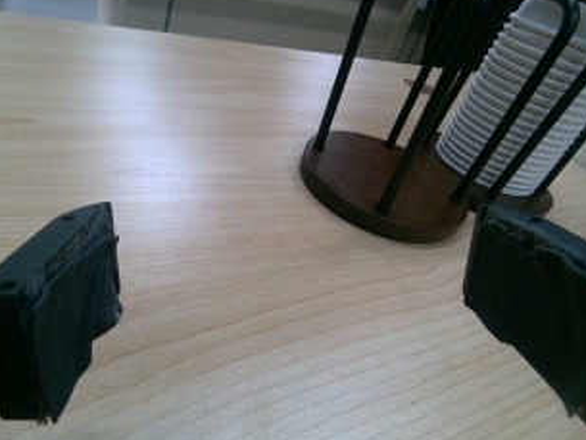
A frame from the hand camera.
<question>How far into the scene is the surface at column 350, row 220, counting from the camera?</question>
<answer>roughly 23.7 cm</answer>
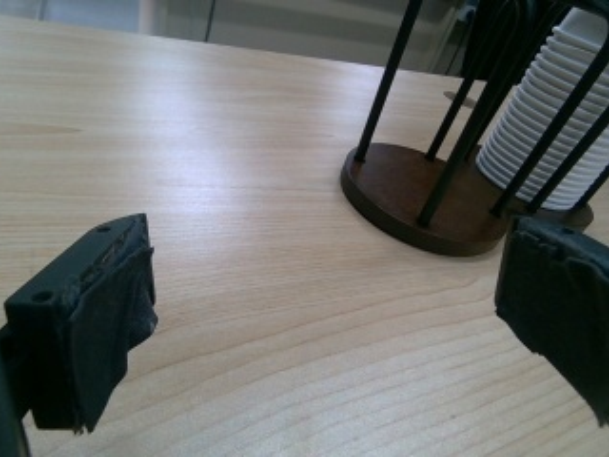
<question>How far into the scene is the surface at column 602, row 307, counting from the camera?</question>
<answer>roughly 7.3 cm</answer>
